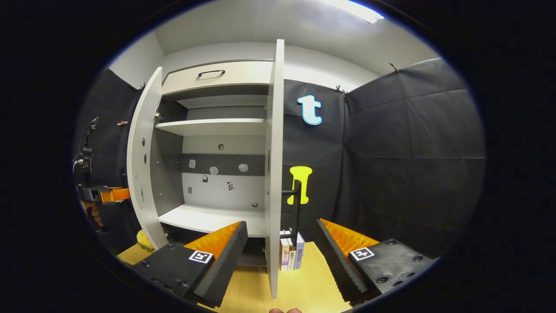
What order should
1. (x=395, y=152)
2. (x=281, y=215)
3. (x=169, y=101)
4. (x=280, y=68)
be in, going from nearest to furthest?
1. (x=280, y=68)
2. (x=169, y=101)
3. (x=395, y=152)
4. (x=281, y=215)

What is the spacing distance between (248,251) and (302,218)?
1.794 feet

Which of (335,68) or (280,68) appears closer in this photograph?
(280,68)

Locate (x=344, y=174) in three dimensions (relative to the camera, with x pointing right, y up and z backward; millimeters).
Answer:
(528, -130, -1028)

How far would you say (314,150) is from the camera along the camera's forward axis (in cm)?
101.1

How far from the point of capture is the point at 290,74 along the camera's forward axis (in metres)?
1.04

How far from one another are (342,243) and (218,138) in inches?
29.80

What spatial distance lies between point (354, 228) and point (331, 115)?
1.04m

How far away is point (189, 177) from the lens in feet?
2.17

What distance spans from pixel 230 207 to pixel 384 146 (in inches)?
39.58

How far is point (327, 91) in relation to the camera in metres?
1.09

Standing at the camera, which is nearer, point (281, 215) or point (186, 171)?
point (186, 171)

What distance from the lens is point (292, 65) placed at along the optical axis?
1.06 meters

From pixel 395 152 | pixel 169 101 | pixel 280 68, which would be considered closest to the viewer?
pixel 280 68

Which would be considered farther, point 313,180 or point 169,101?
point 313,180

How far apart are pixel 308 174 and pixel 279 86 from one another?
34.31 inches

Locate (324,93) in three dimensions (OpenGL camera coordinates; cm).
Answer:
(40.6, 67.3, -107.5)

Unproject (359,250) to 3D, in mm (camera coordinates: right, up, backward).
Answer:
(53, -67, -61)

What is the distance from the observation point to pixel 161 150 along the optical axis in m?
0.45

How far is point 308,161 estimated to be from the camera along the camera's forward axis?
39.17 inches

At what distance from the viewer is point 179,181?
0.62m

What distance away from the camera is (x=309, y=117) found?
3.285 feet

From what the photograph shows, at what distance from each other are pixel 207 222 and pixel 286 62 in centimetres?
155.2
